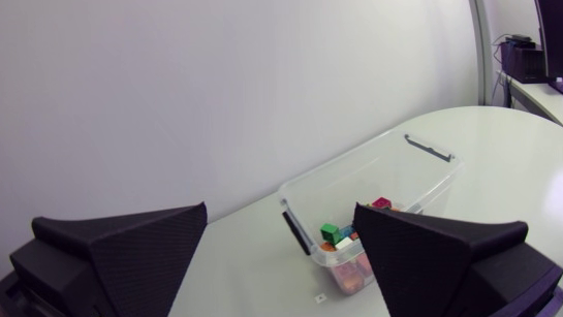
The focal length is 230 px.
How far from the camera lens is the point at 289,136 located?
67.4 cm

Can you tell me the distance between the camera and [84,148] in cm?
45.5

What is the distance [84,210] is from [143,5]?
0.59 metres

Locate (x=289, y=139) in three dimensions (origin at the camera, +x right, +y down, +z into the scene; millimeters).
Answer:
(24, -54, 678)

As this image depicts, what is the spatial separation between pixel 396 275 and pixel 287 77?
0.60m

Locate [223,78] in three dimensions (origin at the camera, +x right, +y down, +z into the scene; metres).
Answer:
(-0.144, -0.197, 0.547)

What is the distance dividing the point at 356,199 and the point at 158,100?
0.51 metres

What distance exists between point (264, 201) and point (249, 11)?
52.6 cm

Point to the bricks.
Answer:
(346,241)

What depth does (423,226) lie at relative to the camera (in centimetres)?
5.8

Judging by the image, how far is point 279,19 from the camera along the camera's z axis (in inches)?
21.12

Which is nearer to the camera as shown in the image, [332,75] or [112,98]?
[112,98]

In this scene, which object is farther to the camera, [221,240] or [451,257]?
[221,240]

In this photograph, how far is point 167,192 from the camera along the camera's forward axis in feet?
1.95

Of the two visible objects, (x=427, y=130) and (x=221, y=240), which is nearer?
(x=221, y=240)

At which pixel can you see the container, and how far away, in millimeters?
(373, 183), 460 millimeters

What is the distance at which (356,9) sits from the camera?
23.64 inches

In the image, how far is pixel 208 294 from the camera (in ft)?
1.43

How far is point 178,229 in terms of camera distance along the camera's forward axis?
0.246 feet
